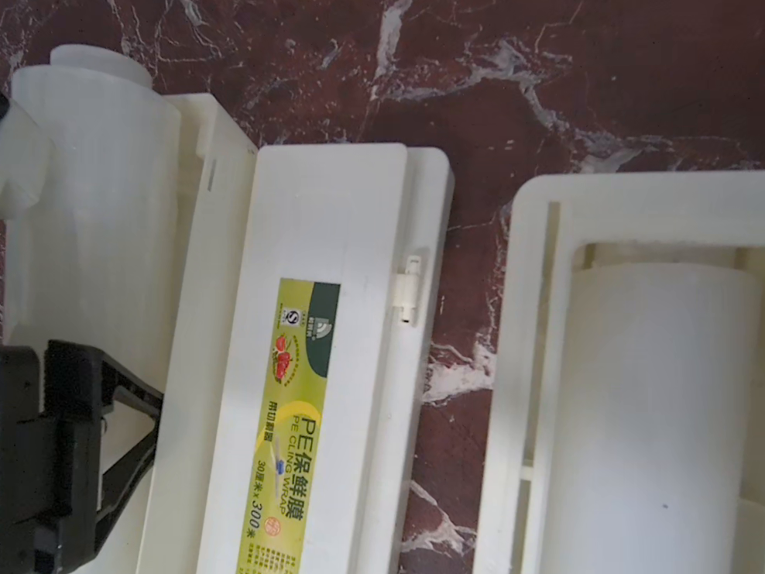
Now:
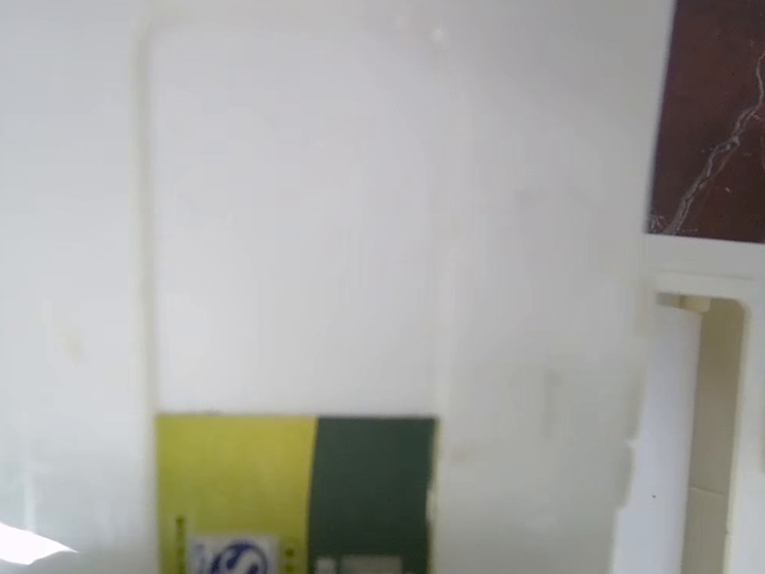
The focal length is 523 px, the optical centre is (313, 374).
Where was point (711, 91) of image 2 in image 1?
out of view
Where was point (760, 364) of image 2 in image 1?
out of view
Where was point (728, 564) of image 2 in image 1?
out of view
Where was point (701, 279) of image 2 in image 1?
[729, 223]
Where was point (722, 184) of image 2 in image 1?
out of view
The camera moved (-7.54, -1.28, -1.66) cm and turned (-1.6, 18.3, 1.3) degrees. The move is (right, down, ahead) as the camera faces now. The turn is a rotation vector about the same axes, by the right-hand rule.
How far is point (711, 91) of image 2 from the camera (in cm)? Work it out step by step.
Match in image 1: out of view, so can't triangulate
Estimated depth: about 26.2 cm
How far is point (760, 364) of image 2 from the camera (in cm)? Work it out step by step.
Match in image 1: out of view, so can't triangulate
Estimated depth: about 18.2 cm
